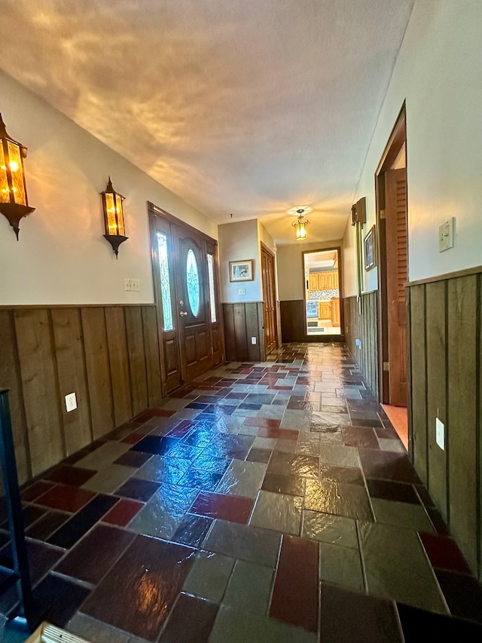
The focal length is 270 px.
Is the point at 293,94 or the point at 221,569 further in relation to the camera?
the point at 293,94

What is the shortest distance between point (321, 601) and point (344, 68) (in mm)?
2579

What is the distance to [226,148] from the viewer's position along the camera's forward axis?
2.41m

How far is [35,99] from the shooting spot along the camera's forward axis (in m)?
1.70

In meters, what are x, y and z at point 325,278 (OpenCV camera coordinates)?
(3.32, -1.68, 10.59)

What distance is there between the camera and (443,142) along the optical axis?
1074 millimetres

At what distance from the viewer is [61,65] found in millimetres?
1528

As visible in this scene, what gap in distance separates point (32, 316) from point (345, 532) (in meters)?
2.01

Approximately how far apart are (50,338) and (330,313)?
9.29 m

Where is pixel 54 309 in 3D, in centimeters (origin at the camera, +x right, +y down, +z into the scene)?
(-123, -8, 179)

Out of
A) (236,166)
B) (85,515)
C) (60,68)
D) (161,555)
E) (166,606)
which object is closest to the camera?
(166,606)

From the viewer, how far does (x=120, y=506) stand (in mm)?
1329

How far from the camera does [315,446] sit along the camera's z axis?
1788 mm

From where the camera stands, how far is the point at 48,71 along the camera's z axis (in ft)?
5.10

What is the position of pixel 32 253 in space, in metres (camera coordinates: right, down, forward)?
(-1.29, -0.42, 1.67)

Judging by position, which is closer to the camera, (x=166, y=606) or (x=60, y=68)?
(x=166, y=606)

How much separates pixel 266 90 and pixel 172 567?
2599 mm

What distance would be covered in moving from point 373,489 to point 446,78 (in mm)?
1801

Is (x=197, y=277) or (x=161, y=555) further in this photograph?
(x=197, y=277)

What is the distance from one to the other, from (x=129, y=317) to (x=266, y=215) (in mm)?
2827

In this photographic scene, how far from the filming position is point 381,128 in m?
2.06

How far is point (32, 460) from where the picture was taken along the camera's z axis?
1.61m

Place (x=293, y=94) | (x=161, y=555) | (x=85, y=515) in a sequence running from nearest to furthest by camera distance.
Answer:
(x=161, y=555) → (x=85, y=515) → (x=293, y=94)
